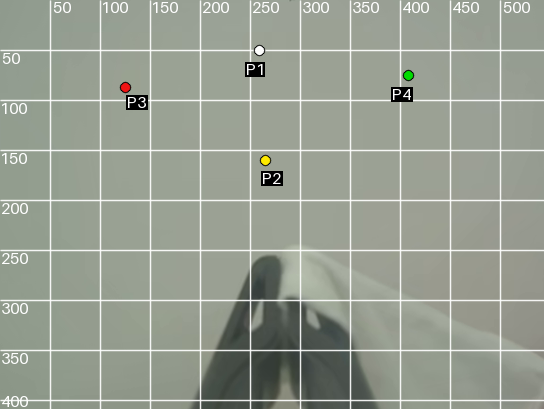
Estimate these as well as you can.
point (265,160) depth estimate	384 mm
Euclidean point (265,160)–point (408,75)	143 mm
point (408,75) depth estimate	394 mm
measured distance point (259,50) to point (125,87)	107 mm
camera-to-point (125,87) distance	364 mm
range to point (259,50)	372 mm
